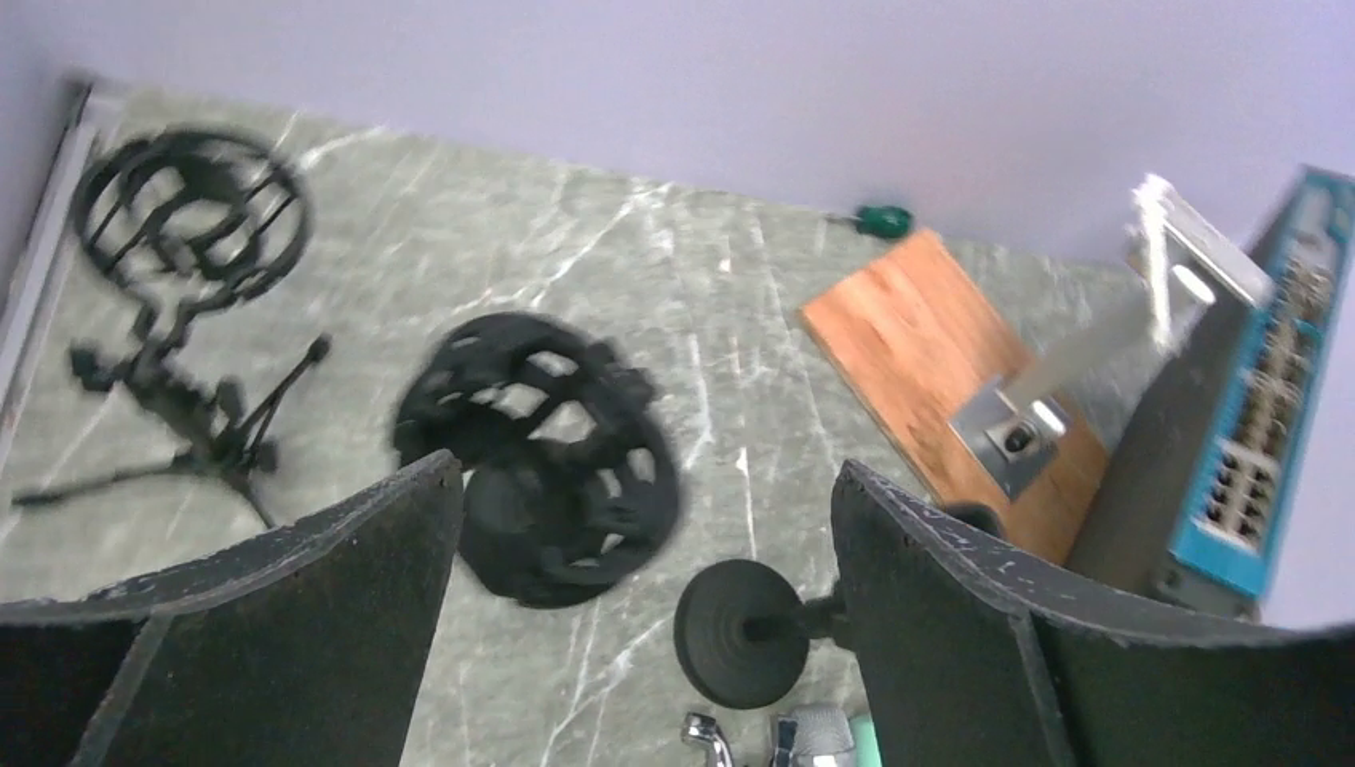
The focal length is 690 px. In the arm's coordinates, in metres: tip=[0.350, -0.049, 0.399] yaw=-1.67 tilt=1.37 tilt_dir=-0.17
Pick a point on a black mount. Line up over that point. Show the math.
Black mount: at (571, 502)
Where the gripper would land: (559, 564)
Gap right in the image ≈ 0.002 m
Gap up in the image ≈ 0.021 m
Image right, in the arm's axes = (cos(yaw), sin(yaw)) = (cos(-1.67), sin(-1.67)) = (-0.099, -0.995)
Image up, in the arm's axes = (-sin(yaw), cos(yaw)) = (0.995, -0.099)
Move = gap right × image right + gap up × image up = 0.002 × (-0.099, -0.995) + 0.021 × (0.995, -0.099) = (0.021, -0.004) m
New position = tip + move = (0.350, -0.049) + (0.021, -0.004) = (0.371, -0.053) m
Distance to move = √(0.021² + (-0.004)²) = 0.021 m
Lined up already (within 0.02 m)? 0.021 ≥ 0.02, so no
